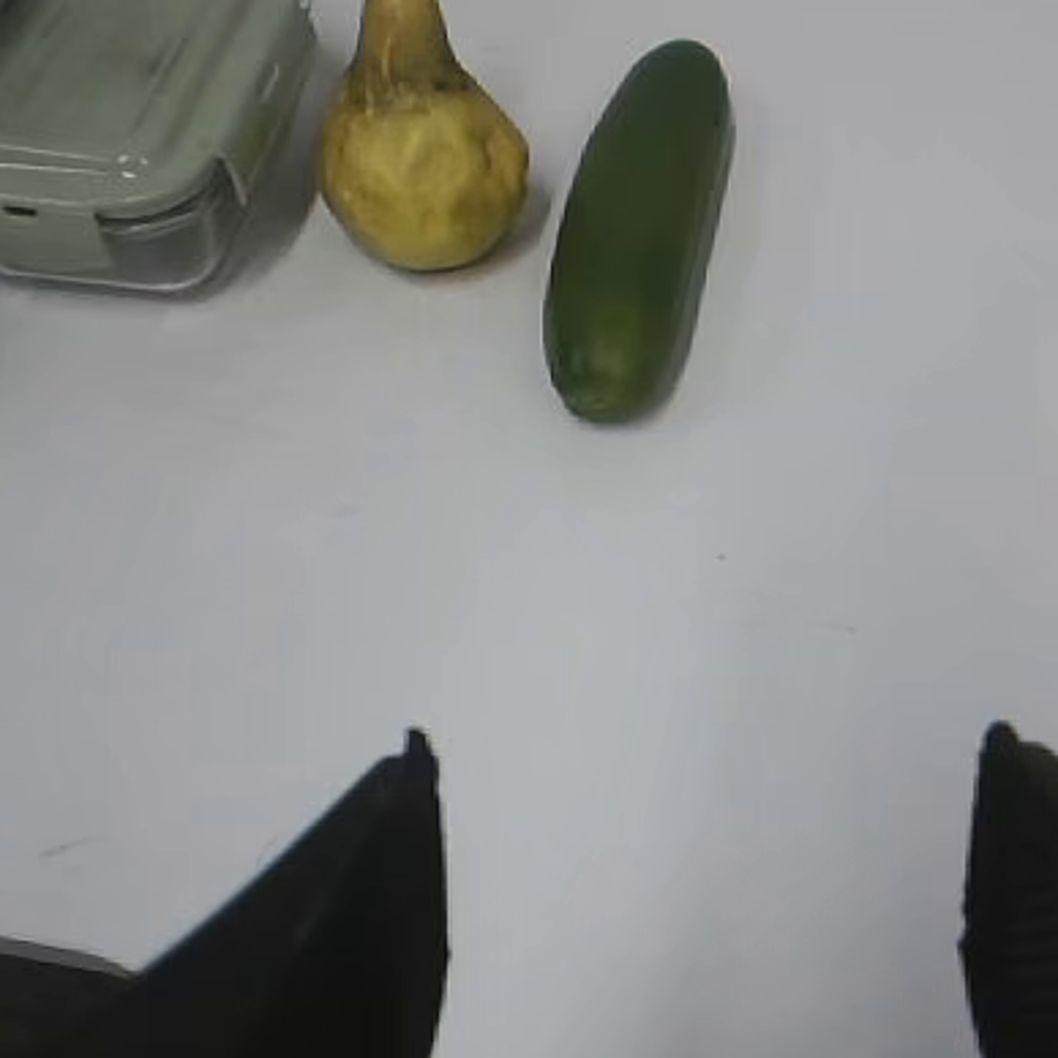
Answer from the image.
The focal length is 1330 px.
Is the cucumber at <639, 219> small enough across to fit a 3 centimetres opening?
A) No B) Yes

A

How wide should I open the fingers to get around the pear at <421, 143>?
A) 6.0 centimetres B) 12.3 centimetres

A

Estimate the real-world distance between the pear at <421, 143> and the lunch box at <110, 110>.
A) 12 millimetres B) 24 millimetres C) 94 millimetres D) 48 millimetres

C

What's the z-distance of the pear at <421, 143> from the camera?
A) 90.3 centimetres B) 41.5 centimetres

B

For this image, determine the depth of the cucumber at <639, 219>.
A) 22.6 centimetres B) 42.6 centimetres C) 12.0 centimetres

B

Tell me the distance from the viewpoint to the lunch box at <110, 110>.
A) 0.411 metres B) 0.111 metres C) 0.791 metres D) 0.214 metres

A

